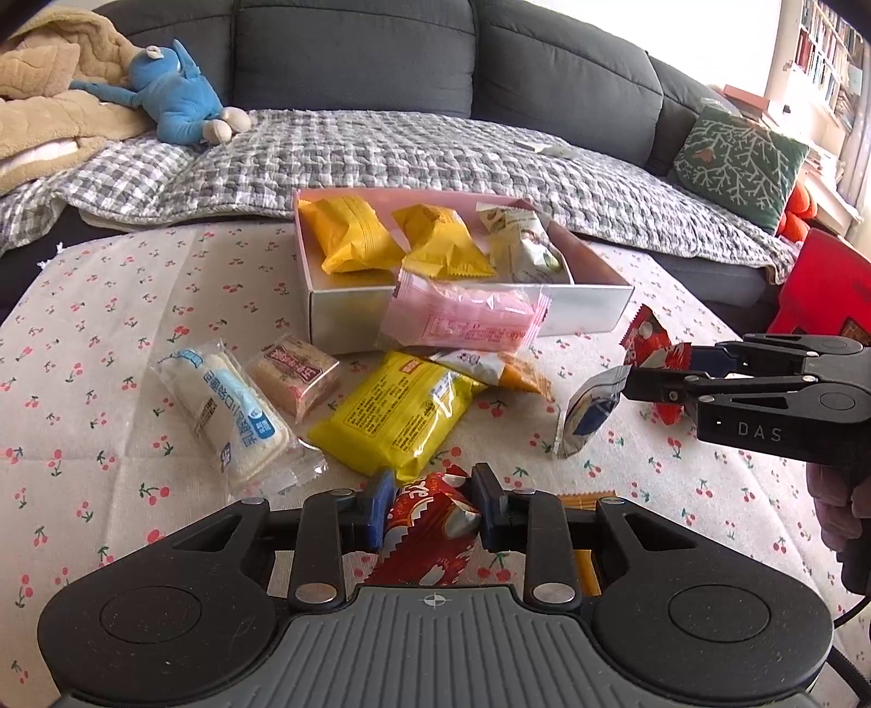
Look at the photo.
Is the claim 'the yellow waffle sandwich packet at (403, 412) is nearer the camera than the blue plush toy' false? no
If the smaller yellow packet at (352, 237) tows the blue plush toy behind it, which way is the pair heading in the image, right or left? right
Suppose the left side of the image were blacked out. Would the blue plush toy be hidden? yes
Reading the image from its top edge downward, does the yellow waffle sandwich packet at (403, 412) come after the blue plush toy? yes
